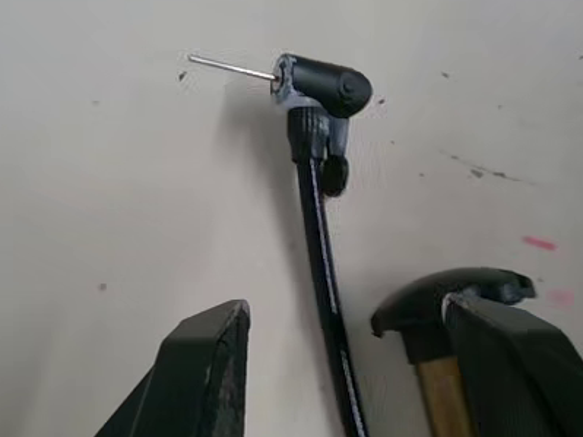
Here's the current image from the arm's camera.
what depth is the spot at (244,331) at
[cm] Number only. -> 10.1
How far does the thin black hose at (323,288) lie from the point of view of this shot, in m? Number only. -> 0.185
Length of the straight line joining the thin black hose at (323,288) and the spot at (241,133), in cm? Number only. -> 6.2
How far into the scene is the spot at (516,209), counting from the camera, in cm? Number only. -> 20.2
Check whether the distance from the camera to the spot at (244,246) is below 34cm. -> yes
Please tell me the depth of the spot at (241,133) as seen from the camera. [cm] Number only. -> 20.4
